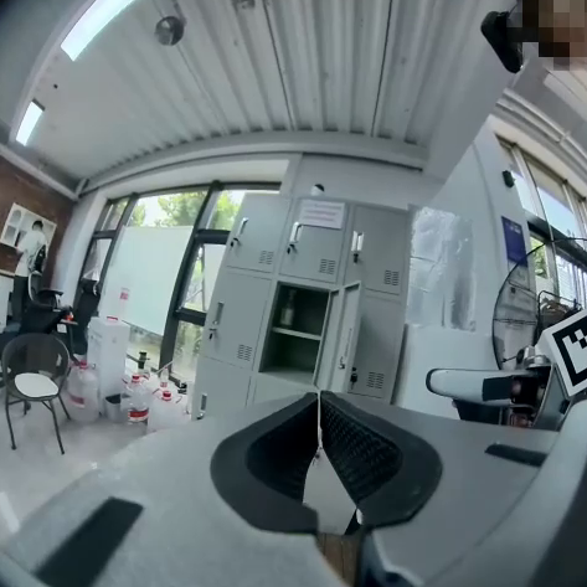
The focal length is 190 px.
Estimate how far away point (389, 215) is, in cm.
83.0
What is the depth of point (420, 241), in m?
0.87
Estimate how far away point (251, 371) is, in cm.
77.2
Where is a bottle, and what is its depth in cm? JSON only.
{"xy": [288, 310], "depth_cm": 90.8}
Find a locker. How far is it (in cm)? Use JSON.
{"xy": [233, 323], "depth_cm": 81.3}
